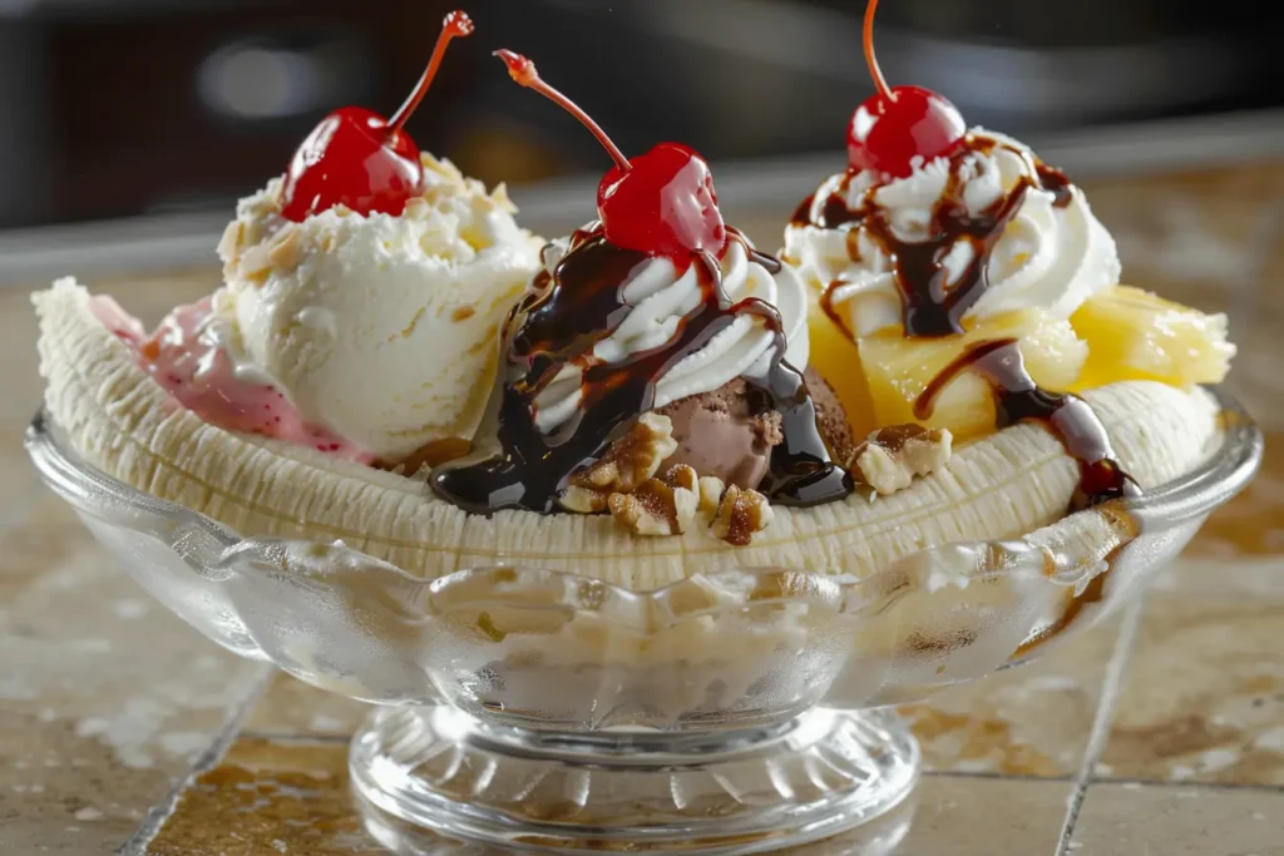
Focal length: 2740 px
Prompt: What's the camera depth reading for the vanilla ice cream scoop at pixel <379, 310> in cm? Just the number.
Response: 45.0

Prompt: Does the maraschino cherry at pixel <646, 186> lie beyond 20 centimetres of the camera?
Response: Yes

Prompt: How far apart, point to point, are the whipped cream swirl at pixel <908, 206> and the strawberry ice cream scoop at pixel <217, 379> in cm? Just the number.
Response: 12.4

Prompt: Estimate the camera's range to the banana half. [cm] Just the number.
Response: 43.3

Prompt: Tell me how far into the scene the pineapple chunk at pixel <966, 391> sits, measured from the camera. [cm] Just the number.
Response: 46.7

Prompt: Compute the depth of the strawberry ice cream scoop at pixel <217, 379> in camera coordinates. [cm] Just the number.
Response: 46.4

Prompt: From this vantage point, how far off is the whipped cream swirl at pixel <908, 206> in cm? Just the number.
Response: 48.0

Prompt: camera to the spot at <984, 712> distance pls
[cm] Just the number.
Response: 51.3

